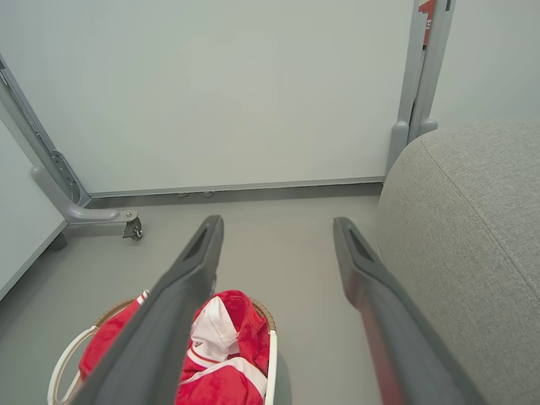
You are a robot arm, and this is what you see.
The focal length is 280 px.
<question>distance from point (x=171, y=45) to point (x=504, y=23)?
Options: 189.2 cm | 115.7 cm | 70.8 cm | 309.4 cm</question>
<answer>70.8 cm</answer>
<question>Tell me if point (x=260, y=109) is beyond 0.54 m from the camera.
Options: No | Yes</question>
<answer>Yes</answer>
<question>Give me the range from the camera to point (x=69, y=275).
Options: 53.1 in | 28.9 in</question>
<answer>28.9 in</answer>
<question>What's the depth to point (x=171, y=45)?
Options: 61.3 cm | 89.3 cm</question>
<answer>61.3 cm</answer>
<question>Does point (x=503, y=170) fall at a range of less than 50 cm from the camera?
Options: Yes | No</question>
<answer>Yes</answer>
